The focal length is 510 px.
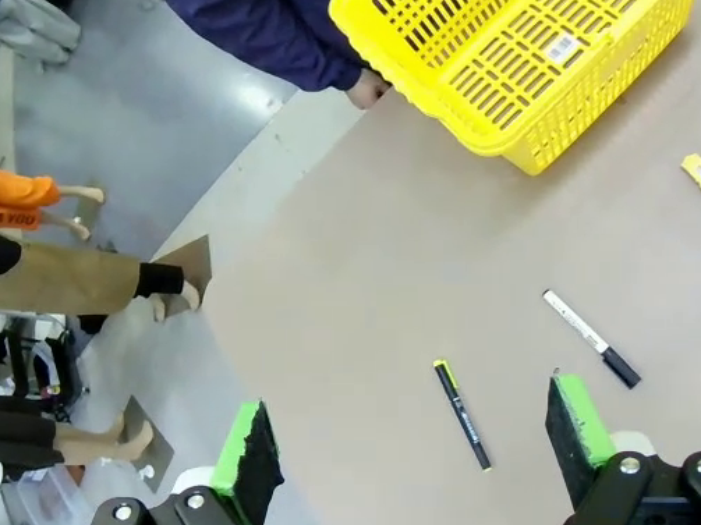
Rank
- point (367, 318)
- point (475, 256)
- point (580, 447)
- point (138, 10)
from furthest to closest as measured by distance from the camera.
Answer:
point (138, 10) → point (367, 318) → point (475, 256) → point (580, 447)

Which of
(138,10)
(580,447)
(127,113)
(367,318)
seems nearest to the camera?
(580,447)

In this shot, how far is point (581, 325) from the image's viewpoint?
0.472m

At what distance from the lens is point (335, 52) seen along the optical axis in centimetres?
79.6

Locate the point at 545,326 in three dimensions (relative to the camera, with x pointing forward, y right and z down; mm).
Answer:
(498, 203, 68)

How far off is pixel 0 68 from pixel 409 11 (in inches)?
224.96

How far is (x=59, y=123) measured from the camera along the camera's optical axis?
120.16 inches

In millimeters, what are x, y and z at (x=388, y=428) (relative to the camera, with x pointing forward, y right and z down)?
(568, 43, 194)

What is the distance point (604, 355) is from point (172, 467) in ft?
6.367

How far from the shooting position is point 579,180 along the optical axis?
0.504 meters

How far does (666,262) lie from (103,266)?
178.2 cm

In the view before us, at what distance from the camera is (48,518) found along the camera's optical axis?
2.218 m

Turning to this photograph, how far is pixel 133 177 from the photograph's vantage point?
2.400 metres

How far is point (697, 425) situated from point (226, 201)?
190.1cm

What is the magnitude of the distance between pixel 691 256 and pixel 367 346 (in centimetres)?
38.1

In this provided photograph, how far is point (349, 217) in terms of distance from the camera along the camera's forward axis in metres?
0.646

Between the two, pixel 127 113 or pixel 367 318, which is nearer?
pixel 367 318

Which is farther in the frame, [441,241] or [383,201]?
[383,201]

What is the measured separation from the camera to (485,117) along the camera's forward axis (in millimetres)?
564

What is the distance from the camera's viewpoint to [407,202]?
0.607m

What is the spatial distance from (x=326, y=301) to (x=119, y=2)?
339.1 centimetres

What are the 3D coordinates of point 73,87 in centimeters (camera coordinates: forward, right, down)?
(305.4, -197.6, -121.5)

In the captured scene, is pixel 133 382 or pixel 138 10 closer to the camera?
pixel 133 382
